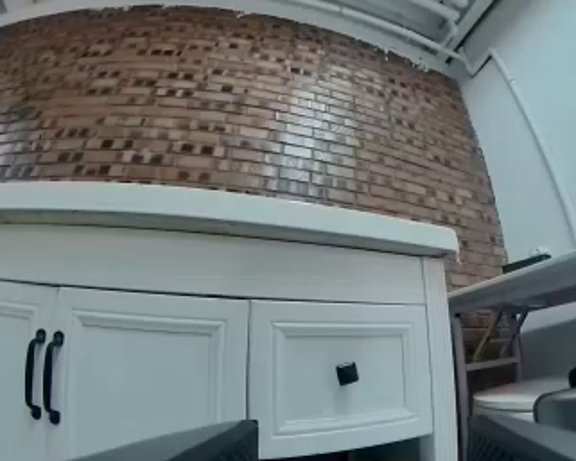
The point at x=295, y=76 has a depth from the camera of 130.3 centimeters.
The Euclidean distance from the point at x=270, y=85 to the point at x=532, y=169 measures 128.5 centimeters.
The front-to-back separation from the point at x=444, y=393 back to the point at x=270, y=85 is 90.8 centimeters.
The point at x=503, y=83 is at a depth of 115.4 centimeters.
The distance of the point at x=295, y=76 from the point at x=444, y=393 is about 142.9 centimeters.
From the lens, the point at x=532, y=169 is about 94.8 centimeters away.
